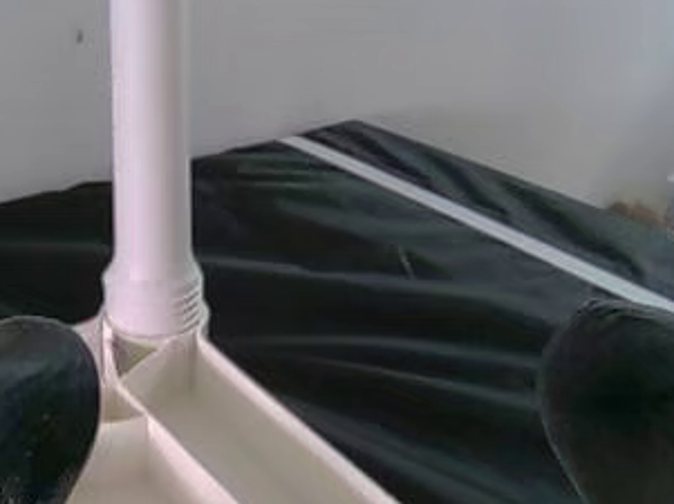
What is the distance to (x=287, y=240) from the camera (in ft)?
1.98

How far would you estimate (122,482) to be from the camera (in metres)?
0.34

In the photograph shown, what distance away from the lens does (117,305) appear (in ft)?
1.36

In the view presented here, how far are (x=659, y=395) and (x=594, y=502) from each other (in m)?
0.02

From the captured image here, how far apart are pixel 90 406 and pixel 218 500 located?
25.5 centimetres

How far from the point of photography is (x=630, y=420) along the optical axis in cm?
8.5

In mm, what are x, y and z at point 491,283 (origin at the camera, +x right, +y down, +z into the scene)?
(96, 21, 587)

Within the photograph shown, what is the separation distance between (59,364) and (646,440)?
54 mm

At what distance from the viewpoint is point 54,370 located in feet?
0.27

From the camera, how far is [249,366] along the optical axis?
0.44 meters

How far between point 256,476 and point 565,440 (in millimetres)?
272

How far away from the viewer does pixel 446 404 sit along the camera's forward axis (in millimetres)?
441

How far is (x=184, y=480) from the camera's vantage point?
1.131ft

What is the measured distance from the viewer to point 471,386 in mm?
458

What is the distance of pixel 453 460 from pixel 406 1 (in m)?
0.54

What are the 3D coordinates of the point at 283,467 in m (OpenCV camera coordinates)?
(-0.022, 0.087, 0.362)

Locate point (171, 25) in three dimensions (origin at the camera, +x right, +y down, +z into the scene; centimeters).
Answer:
(-7.1, -9.6, 39.1)

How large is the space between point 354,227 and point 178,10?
28.0 cm
